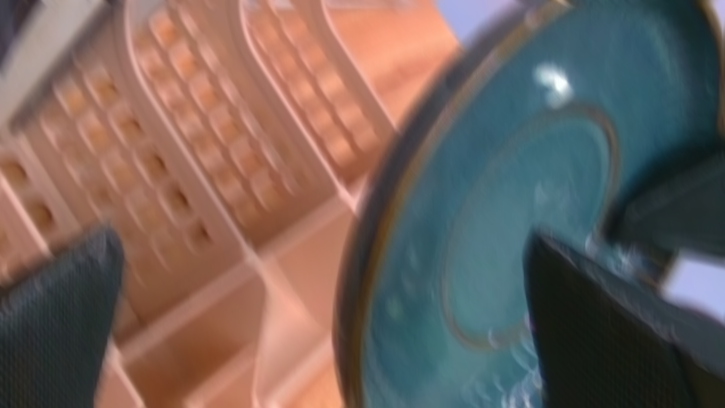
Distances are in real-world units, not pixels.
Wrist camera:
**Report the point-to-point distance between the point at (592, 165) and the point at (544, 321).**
It comes to 0.077 m.

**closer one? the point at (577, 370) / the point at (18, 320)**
The point at (18, 320) is nearer.

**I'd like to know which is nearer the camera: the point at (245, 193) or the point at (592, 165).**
the point at (592, 165)

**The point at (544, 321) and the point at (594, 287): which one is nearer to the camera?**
The point at (594, 287) is nearer.

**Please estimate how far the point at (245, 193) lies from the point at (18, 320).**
roughly 0.304 m

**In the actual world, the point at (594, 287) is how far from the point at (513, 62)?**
~0.059 m

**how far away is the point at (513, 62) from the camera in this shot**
Depth: 0.156 m.

